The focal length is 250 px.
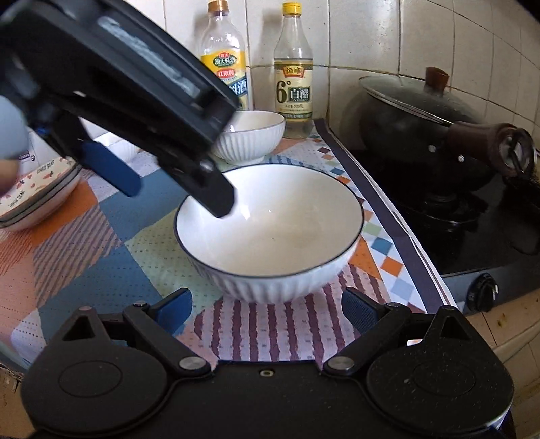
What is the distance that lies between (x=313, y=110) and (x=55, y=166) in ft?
1.65

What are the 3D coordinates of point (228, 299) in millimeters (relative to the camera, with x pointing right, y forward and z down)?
(-25, 168, 43)

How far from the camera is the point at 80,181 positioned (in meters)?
0.34

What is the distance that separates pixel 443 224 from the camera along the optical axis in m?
0.28

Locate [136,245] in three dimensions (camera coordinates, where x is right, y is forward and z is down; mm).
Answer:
(-120, 216, 8)

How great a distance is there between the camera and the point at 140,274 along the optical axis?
18.8cm

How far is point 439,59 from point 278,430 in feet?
2.00

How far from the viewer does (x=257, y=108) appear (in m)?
0.43

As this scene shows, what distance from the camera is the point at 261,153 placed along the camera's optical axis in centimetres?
30.2

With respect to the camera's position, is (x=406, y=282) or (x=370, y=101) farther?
(x=370, y=101)

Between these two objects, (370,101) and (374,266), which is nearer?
(374,266)

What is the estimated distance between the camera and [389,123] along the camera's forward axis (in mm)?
270

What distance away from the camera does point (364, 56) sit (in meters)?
0.35

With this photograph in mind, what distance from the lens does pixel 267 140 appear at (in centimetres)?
28.5

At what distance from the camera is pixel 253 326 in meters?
0.15

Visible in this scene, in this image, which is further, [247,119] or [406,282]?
[247,119]

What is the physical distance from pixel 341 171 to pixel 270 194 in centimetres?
14.2

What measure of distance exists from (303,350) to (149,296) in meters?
0.12

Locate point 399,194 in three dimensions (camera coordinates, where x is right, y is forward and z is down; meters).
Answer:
(0.186, 0.310, -0.059)

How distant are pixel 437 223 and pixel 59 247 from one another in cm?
47.2

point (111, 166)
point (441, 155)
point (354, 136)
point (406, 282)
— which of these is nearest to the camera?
point (111, 166)

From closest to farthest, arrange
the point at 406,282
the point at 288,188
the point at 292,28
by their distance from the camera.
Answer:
the point at 406,282
the point at 288,188
the point at 292,28
